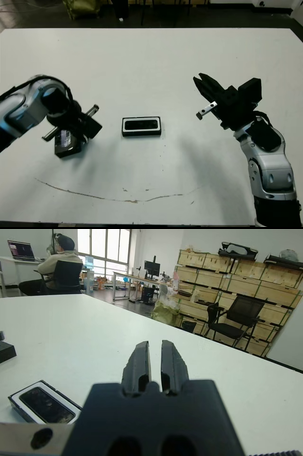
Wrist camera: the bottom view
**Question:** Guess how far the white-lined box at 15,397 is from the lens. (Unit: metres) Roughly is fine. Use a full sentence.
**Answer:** The white-lined box at 15,397 is at a depth of 0.19 m.

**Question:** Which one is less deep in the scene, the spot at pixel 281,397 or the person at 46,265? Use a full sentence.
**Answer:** Comparing how far the spot at pixel 281,397 and the person at 46,265 are from the camera, the nearer is the spot at pixel 281,397.

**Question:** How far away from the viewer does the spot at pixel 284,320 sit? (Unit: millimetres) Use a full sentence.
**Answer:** Along the camera's viewing axis, the spot at pixel 284,320 is 2171 mm out.

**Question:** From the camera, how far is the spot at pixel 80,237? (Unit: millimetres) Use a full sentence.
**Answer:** In camera coordinates, the spot at pixel 80,237 has a depth of 3787 mm.

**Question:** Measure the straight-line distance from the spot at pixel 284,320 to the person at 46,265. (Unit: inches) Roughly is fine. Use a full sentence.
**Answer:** The person at 46,265 lies at a distance from the spot at pixel 284,320 of about 141 in.

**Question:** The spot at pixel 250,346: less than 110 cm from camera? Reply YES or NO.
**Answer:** NO.

